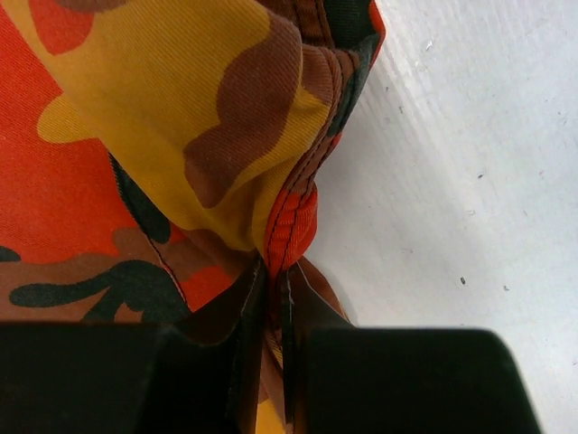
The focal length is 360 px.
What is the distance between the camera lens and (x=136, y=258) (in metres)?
0.154

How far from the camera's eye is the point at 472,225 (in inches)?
5.91

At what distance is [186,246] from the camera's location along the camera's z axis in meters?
0.152

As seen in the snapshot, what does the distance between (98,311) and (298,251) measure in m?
0.101

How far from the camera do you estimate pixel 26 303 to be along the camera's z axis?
0.156 meters

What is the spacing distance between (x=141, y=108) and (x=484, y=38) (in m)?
0.111

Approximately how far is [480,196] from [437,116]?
0.040 metres

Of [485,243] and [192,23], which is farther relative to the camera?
[485,243]

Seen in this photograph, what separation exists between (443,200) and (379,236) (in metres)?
0.030

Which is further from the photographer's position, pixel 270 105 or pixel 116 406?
pixel 270 105

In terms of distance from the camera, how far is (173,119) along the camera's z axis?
10.3cm

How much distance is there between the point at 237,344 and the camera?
0.079 m

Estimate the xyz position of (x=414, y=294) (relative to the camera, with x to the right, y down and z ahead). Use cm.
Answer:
(6.0, 3.4, 16.9)

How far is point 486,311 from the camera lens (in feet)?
0.573

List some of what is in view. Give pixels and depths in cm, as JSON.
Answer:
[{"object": "white bench", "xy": [470, 181], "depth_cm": 14.0}, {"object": "trousers", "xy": [136, 118], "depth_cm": 10.6}]

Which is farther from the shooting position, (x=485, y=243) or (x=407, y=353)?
(x=485, y=243)

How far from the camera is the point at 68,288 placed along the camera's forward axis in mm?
155

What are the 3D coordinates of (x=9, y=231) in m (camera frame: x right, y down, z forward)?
(-0.114, 0.004, 0.142)
